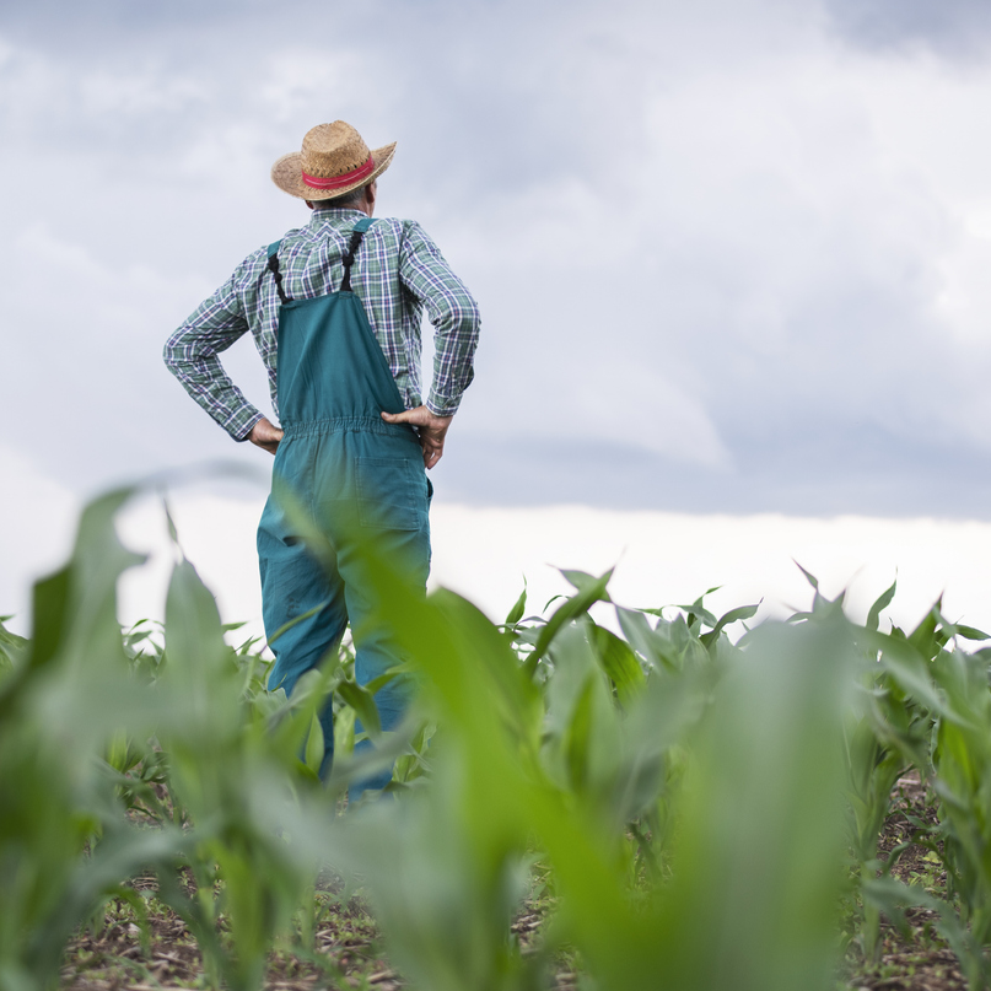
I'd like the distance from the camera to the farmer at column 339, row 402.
approximately 4.40 m

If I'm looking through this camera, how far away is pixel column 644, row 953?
approximately 1.43 m

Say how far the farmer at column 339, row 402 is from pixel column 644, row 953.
approximately 3.13 m

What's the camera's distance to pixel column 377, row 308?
approximately 4.41 m

